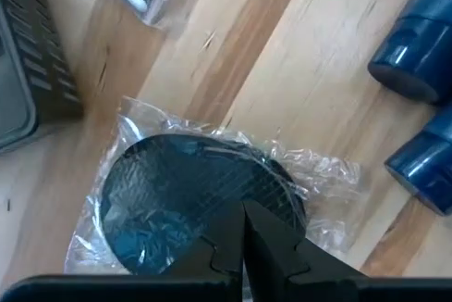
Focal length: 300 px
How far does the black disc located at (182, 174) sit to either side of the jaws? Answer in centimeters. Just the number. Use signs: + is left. +2.4
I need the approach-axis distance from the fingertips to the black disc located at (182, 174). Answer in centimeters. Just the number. 3.5
